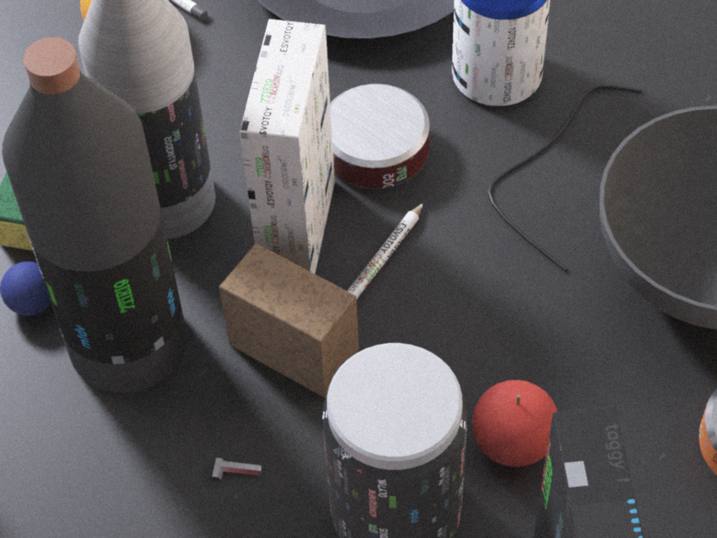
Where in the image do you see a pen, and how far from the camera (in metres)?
(385, 252), 1.200 metres

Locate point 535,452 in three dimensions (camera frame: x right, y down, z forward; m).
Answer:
(0.120, 0.124, 1.072)

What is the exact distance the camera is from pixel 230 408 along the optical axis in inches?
44.78

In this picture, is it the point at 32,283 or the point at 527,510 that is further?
the point at 32,283

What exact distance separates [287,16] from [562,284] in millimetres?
334

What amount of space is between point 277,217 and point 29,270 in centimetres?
19.1

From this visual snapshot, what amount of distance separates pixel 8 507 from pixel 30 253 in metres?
0.215

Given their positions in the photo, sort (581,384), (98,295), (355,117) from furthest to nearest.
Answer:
(355,117) → (581,384) → (98,295)

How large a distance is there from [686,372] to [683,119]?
193 mm

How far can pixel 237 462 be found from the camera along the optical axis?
1.105m

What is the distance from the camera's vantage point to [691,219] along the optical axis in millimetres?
1215

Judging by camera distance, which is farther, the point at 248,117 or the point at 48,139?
the point at 248,117

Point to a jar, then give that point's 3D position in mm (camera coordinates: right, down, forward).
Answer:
(395, 444), at (22, 105, 944)

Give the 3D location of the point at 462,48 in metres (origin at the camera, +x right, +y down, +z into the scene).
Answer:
(0.082, -0.174, 1.252)

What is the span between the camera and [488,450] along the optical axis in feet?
3.545

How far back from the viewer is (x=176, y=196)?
1.184 metres

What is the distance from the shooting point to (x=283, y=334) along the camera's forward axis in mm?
1101

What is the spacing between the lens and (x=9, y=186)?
120.6 cm

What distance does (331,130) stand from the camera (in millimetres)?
1236
